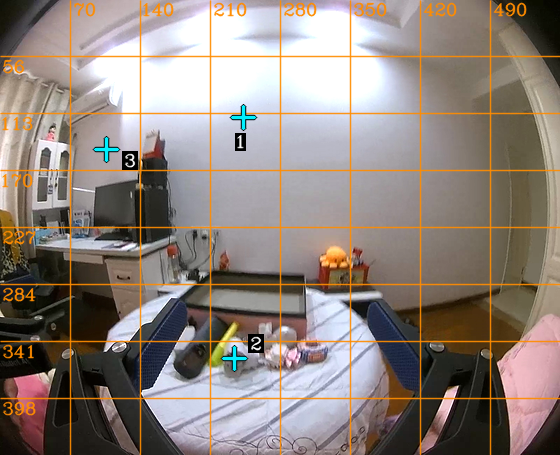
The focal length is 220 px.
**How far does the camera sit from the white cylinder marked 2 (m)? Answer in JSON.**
{"value_m": 0.29}

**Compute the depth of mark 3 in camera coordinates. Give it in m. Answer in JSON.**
{"value_m": 1.44}

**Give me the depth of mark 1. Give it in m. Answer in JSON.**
{"value_m": 1.42}

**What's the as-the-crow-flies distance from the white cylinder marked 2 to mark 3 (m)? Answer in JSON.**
{"value_m": 2.18}

